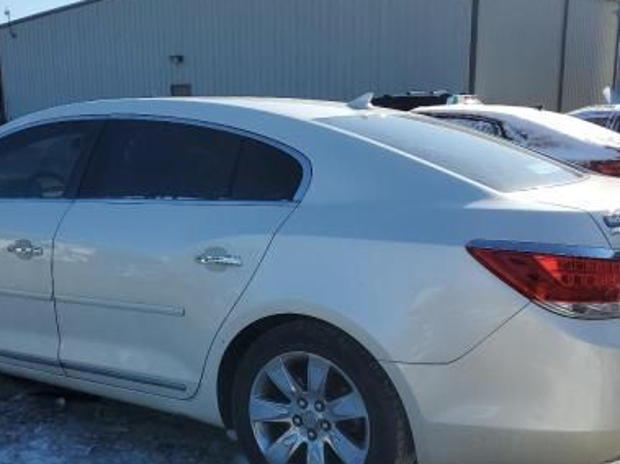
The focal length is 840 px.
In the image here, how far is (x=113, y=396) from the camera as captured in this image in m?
3.82

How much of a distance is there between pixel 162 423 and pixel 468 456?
5.86 ft

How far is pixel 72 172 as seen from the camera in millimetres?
4015

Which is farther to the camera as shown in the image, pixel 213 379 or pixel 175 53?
pixel 175 53

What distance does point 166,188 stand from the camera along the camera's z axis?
369 cm

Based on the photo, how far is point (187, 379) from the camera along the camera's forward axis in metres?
3.51

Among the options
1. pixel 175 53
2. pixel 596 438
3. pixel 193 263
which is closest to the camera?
pixel 596 438

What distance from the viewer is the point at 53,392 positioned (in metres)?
4.59

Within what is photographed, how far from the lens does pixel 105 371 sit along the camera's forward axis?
3.76m

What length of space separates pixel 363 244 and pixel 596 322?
32.0 inches

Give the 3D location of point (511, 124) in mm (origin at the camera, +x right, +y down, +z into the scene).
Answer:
(2159, -1149, 9393)

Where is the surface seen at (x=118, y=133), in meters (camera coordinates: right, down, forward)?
(-0.91, -0.47, 3.96)

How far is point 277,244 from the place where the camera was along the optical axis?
127 inches

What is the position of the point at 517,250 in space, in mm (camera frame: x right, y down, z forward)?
(678, 64, 2832)

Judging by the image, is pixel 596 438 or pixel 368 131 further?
pixel 368 131

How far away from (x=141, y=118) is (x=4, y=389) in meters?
1.90

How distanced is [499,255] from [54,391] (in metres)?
2.83

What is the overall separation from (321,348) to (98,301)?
1162 mm

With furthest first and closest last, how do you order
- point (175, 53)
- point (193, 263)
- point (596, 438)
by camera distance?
point (175, 53), point (193, 263), point (596, 438)

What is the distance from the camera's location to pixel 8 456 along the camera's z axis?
3.76m

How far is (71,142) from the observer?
4.10m

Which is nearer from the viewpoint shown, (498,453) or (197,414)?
(498,453)

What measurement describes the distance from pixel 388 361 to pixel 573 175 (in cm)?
131
